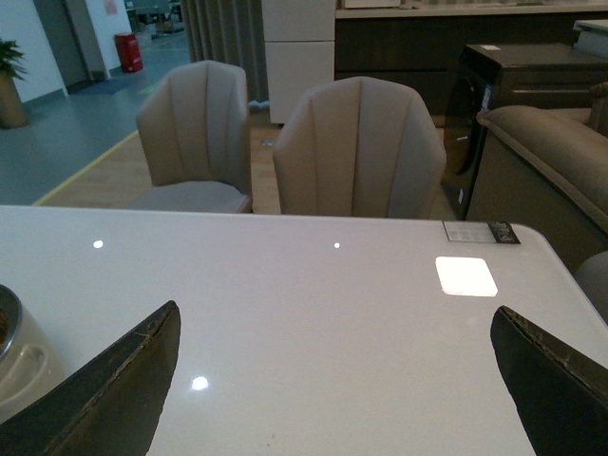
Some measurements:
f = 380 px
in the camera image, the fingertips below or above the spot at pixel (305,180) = below
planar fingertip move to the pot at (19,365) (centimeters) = 28.0 left / 21.9 down
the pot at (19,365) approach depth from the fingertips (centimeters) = 16.9
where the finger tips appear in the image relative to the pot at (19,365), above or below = above
